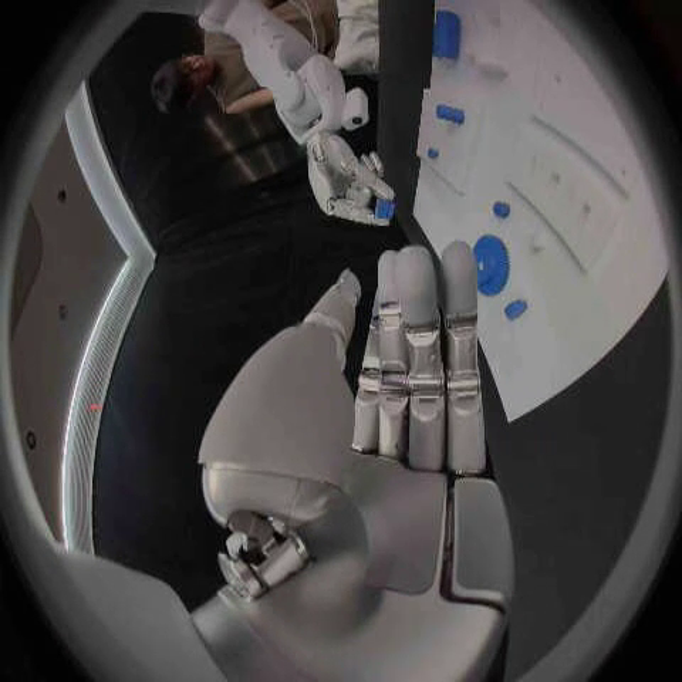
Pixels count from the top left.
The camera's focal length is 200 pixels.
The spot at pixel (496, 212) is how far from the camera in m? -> Roughly 0.153 meters.
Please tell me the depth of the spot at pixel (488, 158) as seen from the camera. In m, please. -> About 0.150 meters from the camera.
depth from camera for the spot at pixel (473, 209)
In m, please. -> The spot at pixel (473, 209) sits about 0.203 meters away.
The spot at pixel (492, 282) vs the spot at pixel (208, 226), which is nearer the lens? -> The spot at pixel (492, 282) is closer to the camera.
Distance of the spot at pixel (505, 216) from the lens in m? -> 0.152 meters.
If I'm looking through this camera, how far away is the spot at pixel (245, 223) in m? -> The spot at pixel (245, 223) sits about 1.198 meters away.
